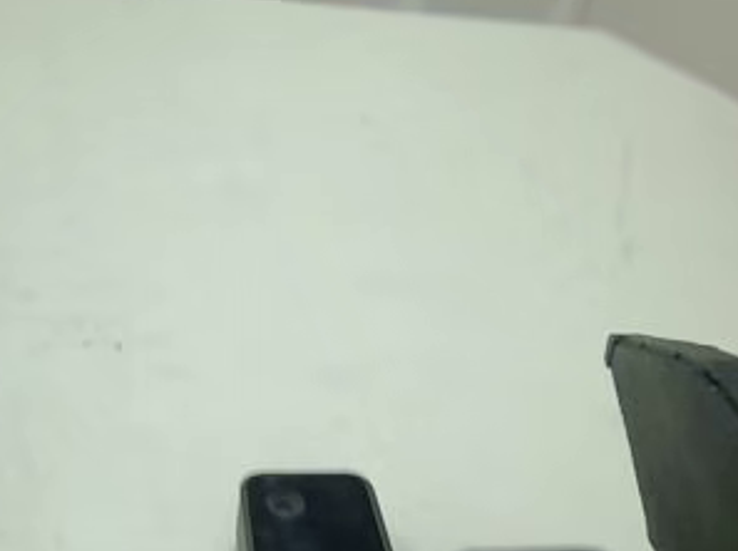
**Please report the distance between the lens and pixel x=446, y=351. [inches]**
9 in.

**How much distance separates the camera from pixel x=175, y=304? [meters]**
0.22 m.

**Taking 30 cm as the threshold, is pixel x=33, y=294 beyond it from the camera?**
No.

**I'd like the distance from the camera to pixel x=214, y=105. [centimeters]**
37 cm.

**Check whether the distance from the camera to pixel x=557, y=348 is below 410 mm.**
Yes.

